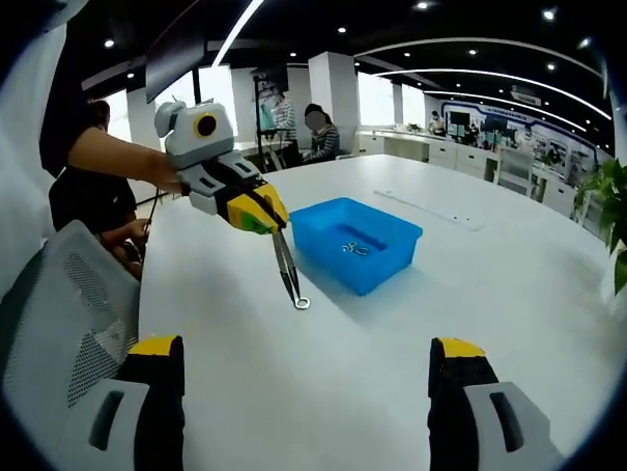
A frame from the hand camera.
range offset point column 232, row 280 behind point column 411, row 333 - 3.6 in
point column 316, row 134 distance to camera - 85.4 in
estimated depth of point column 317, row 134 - 85.1 in
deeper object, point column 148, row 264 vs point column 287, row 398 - point column 148, row 264
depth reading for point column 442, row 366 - 2.8 in
